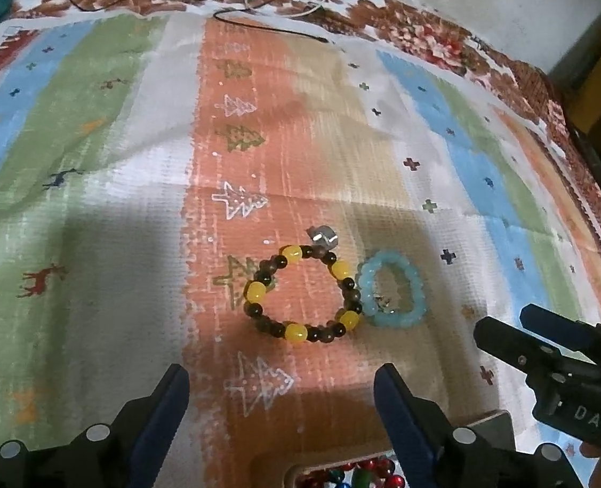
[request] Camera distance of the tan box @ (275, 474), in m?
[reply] It's 0.109 metres away.
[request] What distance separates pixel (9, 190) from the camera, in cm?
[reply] The camera is 18.5 centimetres from pixel (9, 190).
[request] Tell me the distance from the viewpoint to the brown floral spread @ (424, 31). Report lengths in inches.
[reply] The depth is 27.1 inches.
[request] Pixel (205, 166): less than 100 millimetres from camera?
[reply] No
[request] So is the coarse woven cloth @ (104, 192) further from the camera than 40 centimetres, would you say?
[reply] No
